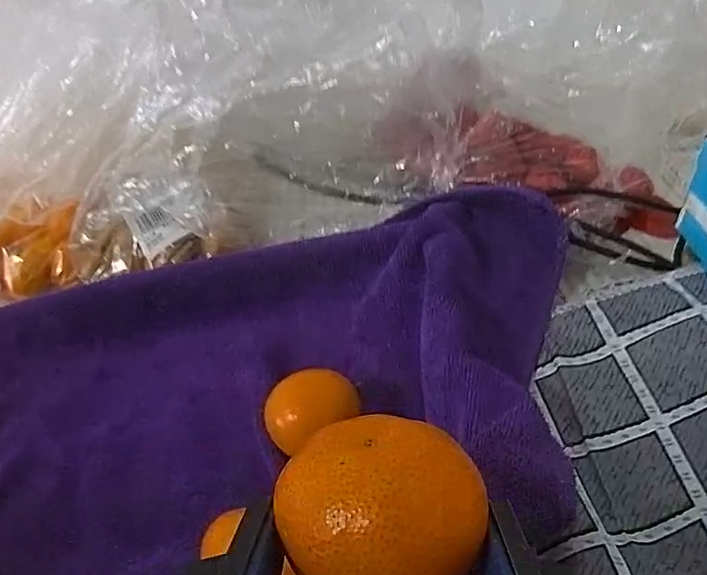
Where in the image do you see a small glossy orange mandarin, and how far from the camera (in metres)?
(381, 515), 0.10 metres

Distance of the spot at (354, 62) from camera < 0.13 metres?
no

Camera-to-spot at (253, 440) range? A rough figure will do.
Depth: 0.20 metres.

